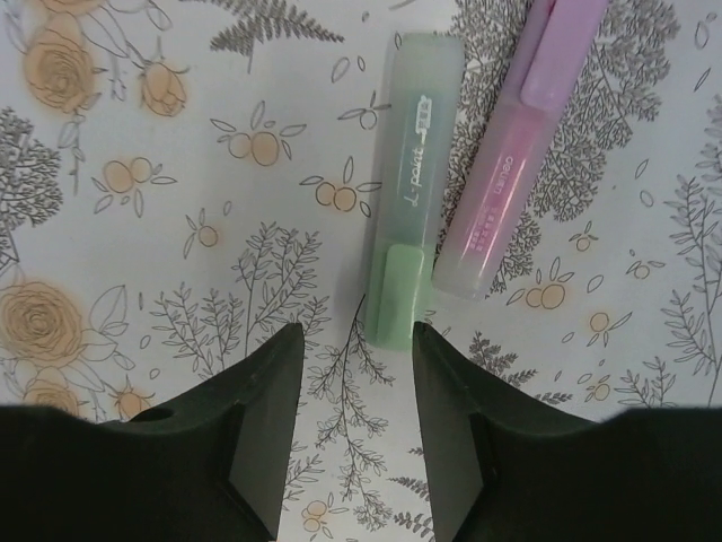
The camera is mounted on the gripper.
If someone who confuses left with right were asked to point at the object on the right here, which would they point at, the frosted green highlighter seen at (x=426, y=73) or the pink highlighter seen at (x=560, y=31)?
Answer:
the frosted green highlighter
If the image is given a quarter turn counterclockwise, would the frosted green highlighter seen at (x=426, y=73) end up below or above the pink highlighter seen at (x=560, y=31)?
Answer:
below
